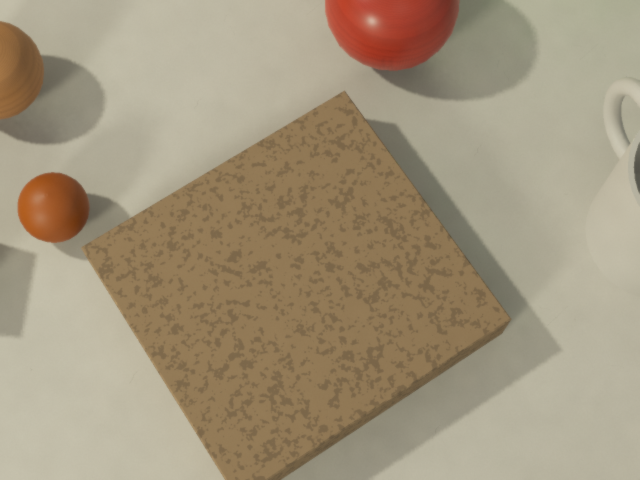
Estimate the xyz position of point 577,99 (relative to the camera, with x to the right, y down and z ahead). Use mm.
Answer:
(155, -85, 701)

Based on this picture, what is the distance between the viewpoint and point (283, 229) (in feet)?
2.09

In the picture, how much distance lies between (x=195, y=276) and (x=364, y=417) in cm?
11.8

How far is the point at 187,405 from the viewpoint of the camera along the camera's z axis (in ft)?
1.99

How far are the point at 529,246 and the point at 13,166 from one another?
0.30m

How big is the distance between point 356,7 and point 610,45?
17.1 centimetres

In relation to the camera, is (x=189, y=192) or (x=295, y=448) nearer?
(x=295, y=448)

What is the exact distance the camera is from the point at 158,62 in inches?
27.80

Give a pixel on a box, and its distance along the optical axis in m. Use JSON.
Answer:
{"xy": [295, 292], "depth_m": 0.626}

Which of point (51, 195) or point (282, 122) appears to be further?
point (282, 122)

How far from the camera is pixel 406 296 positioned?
62.5 cm

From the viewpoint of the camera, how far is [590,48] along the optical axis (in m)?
0.71

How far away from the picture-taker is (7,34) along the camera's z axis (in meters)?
0.65

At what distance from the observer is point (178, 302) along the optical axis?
24.54 inches

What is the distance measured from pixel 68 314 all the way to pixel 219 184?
0.11 m

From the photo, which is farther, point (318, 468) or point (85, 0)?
point (85, 0)

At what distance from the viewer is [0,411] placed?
0.64 metres

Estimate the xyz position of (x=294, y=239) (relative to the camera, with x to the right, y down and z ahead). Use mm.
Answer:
(-14, 0, 635)
